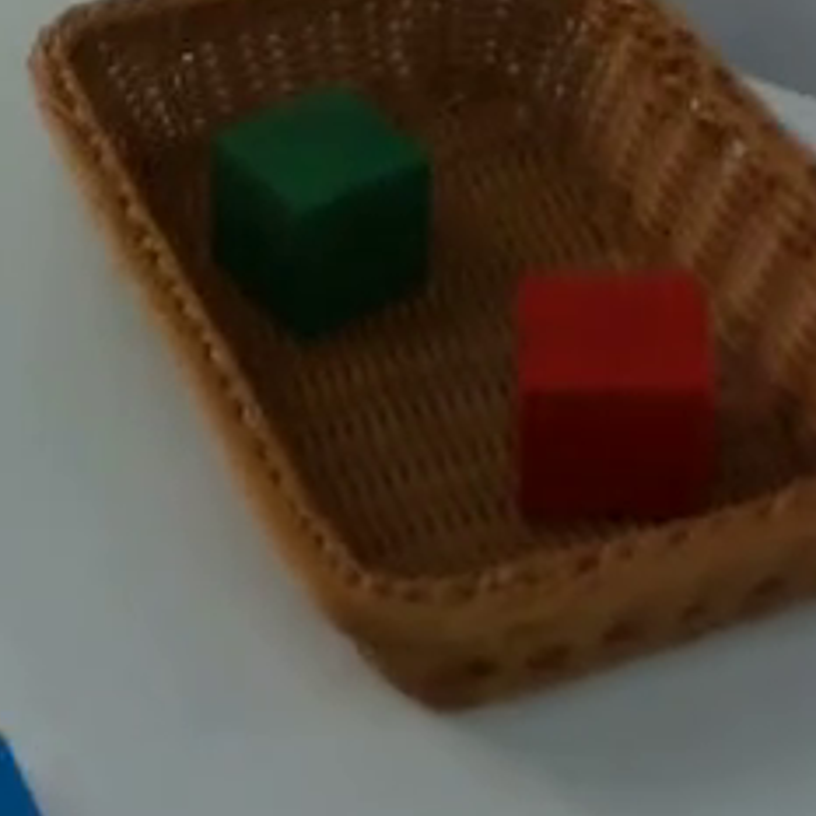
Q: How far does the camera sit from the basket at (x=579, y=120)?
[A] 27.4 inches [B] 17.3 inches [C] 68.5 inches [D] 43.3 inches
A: A
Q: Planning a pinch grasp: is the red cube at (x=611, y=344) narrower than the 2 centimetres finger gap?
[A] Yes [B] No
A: B
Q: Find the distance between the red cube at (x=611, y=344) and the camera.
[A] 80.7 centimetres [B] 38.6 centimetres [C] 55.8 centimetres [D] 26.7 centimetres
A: C
